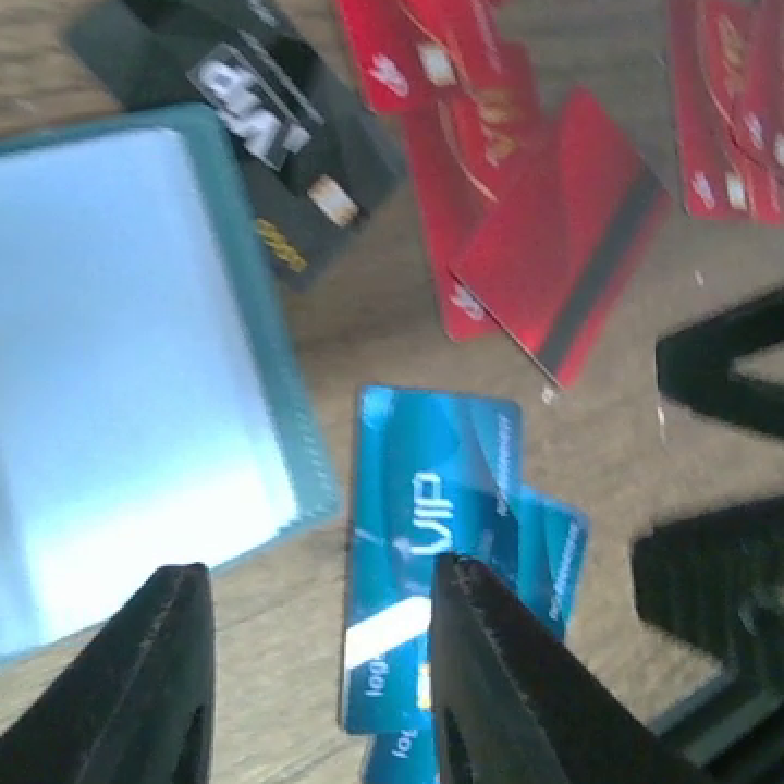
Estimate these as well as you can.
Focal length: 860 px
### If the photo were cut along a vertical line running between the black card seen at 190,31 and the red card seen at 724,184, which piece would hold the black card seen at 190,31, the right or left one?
left

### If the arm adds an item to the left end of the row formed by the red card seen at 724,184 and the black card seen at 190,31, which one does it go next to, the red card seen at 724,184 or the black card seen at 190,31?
the black card

